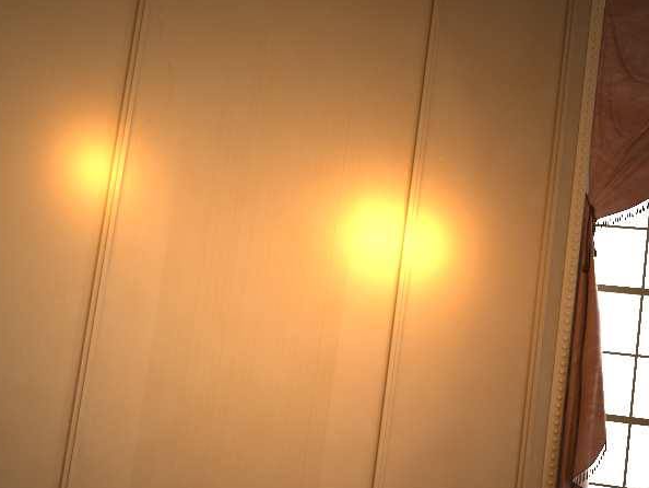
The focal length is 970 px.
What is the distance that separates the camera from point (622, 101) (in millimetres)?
4691

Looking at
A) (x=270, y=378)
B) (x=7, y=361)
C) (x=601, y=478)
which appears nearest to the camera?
(x=7, y=361)

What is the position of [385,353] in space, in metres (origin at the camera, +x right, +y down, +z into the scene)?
(0.27, 0.50, 4.36)

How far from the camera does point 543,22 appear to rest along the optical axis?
4775 millimetres

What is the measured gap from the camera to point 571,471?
14.1ft

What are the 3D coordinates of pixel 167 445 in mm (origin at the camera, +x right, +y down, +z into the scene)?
(-647, 831, 3927)

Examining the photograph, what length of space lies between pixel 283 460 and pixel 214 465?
311mm

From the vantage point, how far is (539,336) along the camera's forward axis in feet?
14.6

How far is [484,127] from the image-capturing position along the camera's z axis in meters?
4.64

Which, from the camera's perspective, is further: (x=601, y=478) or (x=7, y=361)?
(x=601, y=478)

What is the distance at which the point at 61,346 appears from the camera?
3.72 metres

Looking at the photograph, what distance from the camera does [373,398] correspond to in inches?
170

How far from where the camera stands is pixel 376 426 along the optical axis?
14.1 ft

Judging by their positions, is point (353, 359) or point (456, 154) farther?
point (456, 154)

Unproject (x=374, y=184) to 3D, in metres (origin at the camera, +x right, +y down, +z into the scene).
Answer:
(0.23, -0.27, 4.47)

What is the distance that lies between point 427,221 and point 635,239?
1076 millimetres

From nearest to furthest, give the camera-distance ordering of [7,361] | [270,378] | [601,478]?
[7,361] < [270,378] < [601,478]

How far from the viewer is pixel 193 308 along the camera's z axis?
406 centimetres

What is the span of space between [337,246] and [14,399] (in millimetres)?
1564

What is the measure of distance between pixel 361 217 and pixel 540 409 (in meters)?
1.20

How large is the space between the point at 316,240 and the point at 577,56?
1570 millimetres

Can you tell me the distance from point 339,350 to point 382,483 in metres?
0.62
